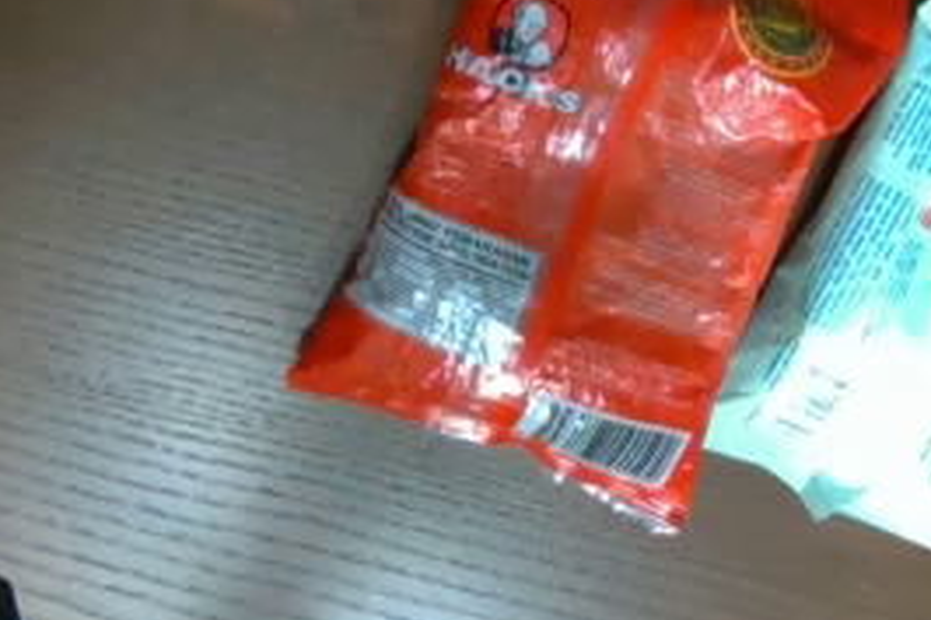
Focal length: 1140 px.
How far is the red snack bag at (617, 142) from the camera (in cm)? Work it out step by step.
Actual size ≈ 8.8 cm
Endpoints: (443, 74), (788, 209)
Apparent size = √((788 - 443)² + (209 - 74)²) = 370 px
Depth = focal length × actual size / apparent size = 1140 × 8.8 / 370 = 27.1 cm
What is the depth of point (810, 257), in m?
0.290
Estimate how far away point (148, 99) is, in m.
0.288
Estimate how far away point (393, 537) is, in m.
0.320
